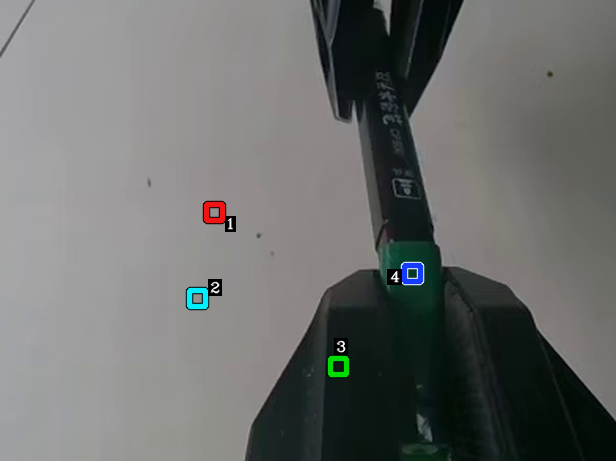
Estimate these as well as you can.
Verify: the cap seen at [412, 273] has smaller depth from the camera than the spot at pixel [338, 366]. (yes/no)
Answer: no
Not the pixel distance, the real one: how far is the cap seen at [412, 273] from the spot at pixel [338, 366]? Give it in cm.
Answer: 2.8
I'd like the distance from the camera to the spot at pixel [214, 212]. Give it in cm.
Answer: 18.1
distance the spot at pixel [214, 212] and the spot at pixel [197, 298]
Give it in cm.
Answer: 2.8
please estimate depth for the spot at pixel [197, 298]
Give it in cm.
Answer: 16.5
